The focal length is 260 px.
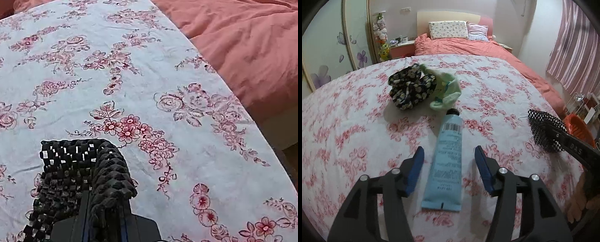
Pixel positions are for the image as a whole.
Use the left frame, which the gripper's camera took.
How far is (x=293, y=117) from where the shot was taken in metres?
0.610

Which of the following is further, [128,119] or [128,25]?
[128,25]

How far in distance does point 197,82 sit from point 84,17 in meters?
0.167

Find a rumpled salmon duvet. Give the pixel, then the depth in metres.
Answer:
(255, 9), 0.796 metres

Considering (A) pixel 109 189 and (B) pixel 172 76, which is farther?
(B) pixel 172 76

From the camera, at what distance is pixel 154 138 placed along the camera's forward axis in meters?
0.152

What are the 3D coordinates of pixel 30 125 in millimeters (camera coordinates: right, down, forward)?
(-82, 2, 167)

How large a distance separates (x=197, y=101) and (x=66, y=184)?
0.097m

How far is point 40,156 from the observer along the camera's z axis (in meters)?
0.139

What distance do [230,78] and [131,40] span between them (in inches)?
15.24

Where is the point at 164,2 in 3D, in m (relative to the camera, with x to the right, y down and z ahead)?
(0.066, -0.426, 0.867)

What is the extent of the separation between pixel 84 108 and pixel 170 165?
73 mm

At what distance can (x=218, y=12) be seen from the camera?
2.608 feet

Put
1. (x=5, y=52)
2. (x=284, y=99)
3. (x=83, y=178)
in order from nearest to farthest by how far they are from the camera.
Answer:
(x=83, y=178)
(x=5, y=52)
(x=284, y=99)

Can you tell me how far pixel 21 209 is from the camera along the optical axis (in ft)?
0.411

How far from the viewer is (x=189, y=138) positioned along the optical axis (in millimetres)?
150

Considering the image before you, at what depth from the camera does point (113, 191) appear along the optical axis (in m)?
0.095

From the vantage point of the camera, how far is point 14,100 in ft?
0.613
